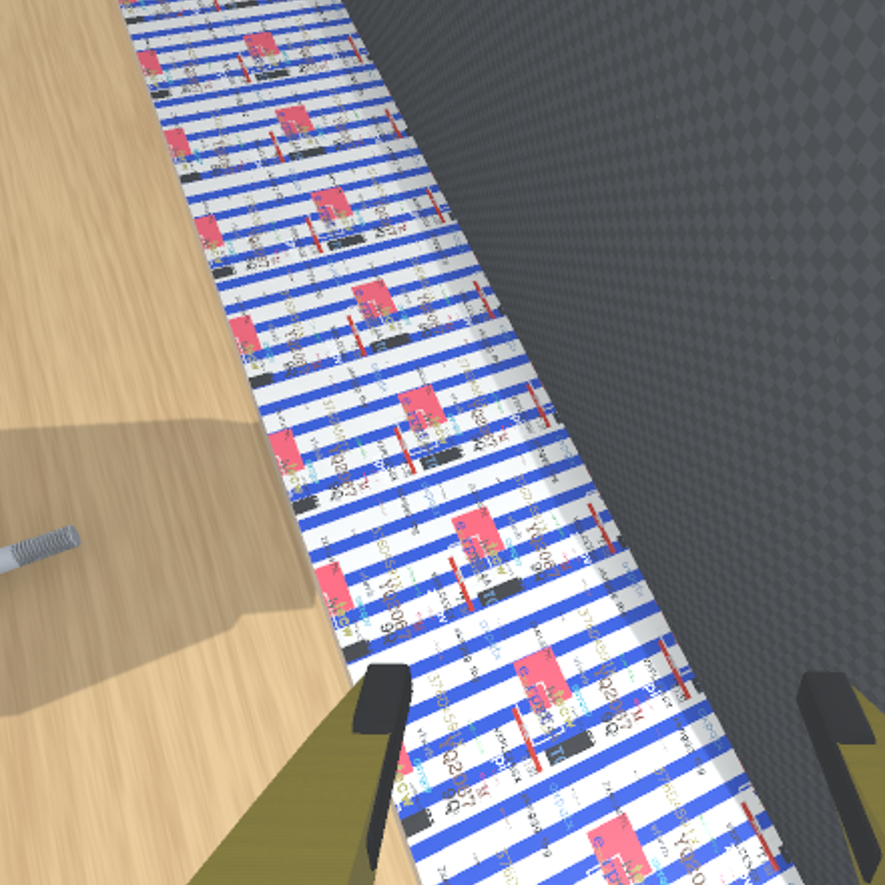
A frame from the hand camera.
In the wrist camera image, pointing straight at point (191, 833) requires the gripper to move down.
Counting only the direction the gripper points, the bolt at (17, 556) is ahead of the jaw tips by 0.054 m.
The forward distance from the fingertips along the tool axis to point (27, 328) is 0.114 m.
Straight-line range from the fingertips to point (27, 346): 0.192 m.
